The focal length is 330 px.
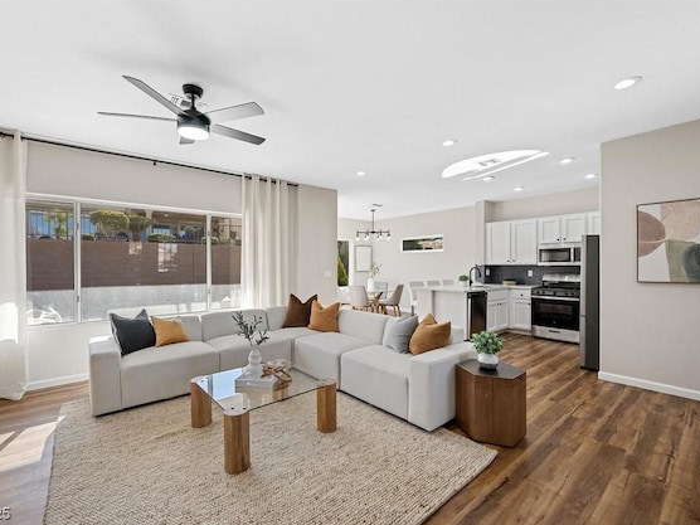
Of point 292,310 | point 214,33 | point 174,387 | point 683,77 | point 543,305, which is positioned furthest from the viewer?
point 543,305

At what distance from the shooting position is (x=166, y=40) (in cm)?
200

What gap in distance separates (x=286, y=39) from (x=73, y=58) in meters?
1.48

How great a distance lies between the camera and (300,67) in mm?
2301

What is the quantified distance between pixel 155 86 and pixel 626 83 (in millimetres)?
3630

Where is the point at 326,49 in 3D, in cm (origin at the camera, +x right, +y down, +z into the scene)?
(-15, -137, 211)

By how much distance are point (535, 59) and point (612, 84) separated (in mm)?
838

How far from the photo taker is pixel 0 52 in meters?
2.08

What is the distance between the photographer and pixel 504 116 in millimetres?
3110

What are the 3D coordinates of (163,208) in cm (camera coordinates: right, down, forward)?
(-259, -75, 448)

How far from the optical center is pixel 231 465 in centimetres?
207

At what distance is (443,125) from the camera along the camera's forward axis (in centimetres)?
330

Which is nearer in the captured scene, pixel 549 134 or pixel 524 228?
pixel 549 134

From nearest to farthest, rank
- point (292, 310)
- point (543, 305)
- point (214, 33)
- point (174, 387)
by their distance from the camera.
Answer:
point (214, 33) < point (174, 387) < point (292, 310) < point (543, 305)

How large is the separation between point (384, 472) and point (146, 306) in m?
3.80

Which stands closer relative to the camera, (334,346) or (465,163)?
(334,346)

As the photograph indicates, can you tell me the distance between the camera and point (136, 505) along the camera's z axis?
5.98 ft

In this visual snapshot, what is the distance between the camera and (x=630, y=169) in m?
3.63

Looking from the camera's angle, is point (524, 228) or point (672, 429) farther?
point (524, 228)

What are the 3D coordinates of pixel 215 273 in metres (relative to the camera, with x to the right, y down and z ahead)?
(-2.07, 0.17, 5.01)

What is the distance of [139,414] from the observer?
2889 millimetres

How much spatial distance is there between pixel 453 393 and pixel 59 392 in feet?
13.2

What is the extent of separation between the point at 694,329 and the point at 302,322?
417cm
